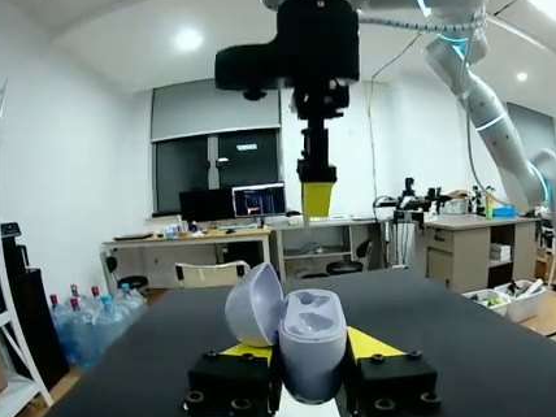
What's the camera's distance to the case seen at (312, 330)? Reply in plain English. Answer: Along the camera's viewing axis, the case seen at (312, 330) is 0.09 metres out.
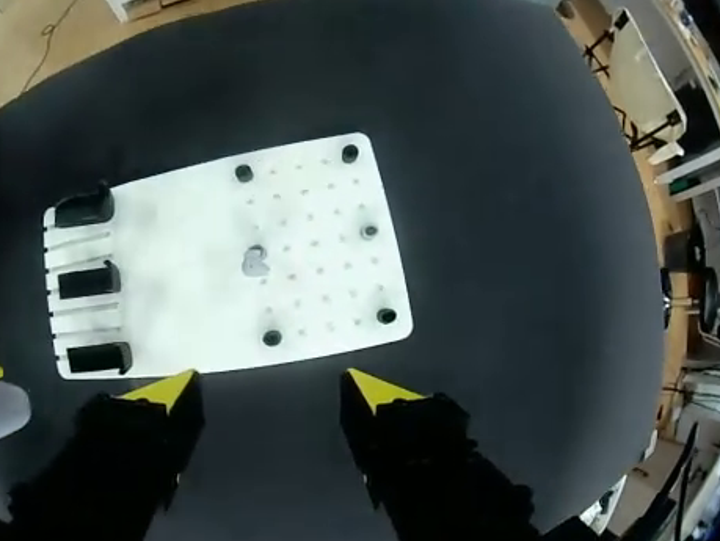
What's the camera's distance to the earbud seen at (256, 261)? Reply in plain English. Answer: Along the camera's viewing axis, the earbud seen at (256, 261) is 0.21 metres out.
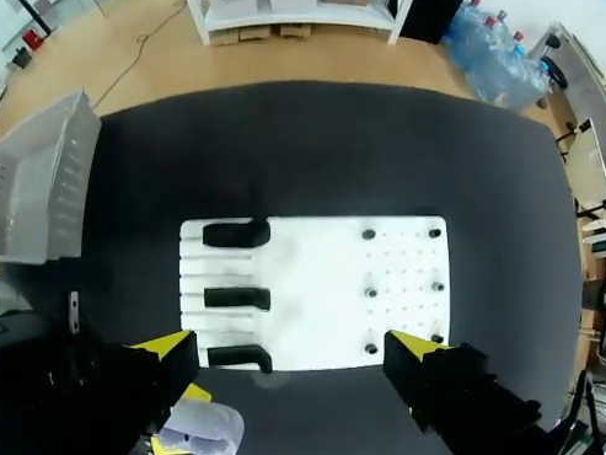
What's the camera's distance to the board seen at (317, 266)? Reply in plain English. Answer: Along the camera's viewing axis, the board seen at (317, 266) is 0.26 metres out.
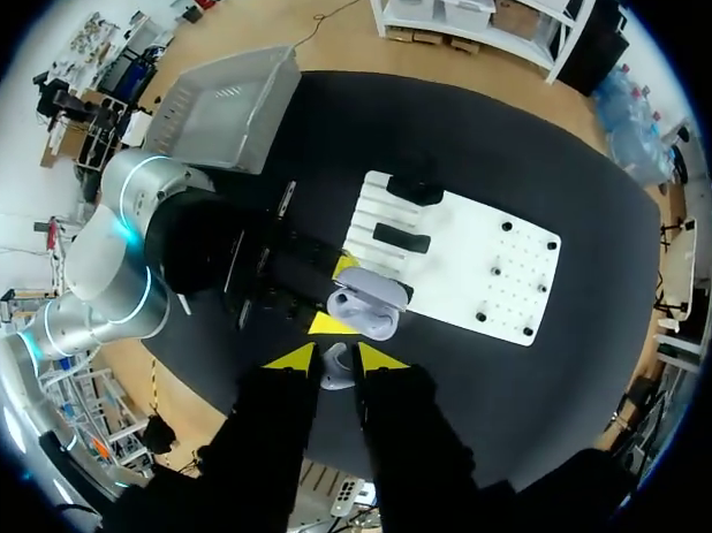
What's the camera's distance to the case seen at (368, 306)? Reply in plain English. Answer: Along the camera's viewing axis, the case seen at (368, 306) is 0.16 metres out.
